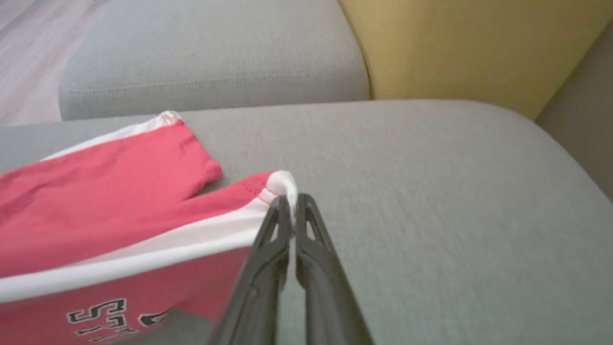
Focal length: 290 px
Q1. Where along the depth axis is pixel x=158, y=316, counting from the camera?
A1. 6.8 inches

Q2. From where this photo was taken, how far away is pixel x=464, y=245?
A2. 9.7 inches

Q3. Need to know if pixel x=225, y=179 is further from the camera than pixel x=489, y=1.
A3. no

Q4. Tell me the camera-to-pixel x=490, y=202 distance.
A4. 10.9 inches

